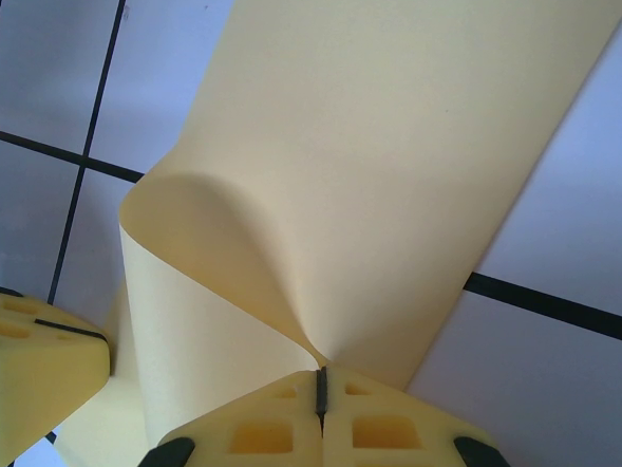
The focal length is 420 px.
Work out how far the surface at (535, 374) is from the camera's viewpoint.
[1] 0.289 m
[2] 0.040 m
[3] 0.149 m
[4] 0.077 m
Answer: 4
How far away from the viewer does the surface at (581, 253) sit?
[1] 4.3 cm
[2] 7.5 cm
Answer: 2
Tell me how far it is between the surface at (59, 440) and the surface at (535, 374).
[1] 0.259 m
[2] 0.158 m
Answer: 2
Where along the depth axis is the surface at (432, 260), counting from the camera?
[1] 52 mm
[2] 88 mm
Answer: 2
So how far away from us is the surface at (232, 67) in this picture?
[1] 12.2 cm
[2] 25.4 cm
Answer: 1
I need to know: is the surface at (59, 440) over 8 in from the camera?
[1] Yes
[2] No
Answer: 2
